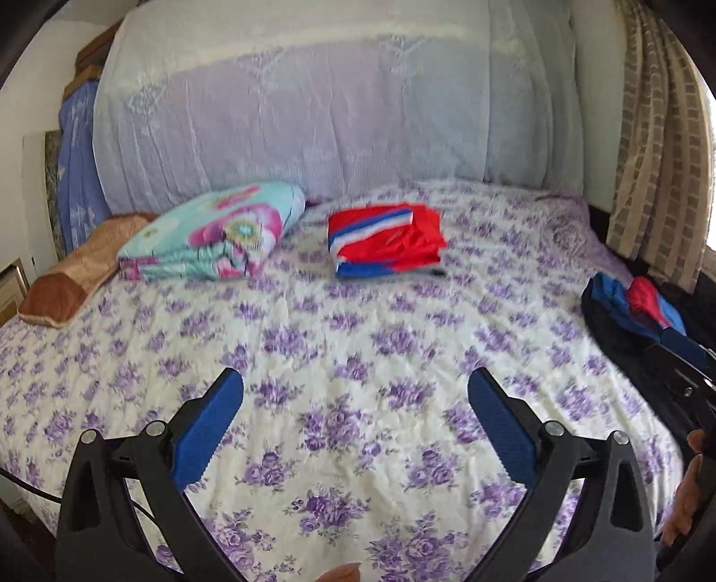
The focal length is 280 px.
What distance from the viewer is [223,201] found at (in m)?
0.670

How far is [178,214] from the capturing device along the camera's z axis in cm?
64.3

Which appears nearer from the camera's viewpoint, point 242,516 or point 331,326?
point 242,516

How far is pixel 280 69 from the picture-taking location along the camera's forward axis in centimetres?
61.9

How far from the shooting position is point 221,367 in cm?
32.4

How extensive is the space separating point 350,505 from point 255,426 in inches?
5.31

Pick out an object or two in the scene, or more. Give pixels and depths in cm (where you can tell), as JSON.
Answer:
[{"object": "unfolded blue-and-red garment", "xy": [636, 300]}, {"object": "brown pillow", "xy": [76, 273]}, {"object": "bed", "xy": [358, 358], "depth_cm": 36.2}, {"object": "folded floral quilt", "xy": [210, 233], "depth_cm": 50.0}]

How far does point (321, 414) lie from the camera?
0.285 metres

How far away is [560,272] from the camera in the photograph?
1.892 feet

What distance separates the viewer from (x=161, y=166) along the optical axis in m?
0.734

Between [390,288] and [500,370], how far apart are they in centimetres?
25.4

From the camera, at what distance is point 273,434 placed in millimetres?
259

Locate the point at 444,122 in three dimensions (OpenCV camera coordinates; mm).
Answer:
(266, -511, 669)

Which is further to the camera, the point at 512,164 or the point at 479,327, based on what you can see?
the point at 512,164

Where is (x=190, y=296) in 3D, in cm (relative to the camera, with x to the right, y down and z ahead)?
(-32.2, 0.3, 47.1)

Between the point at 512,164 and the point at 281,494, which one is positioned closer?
the point at 281,494

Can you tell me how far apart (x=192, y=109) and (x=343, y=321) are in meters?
0.863

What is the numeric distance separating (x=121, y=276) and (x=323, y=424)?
67.0cm
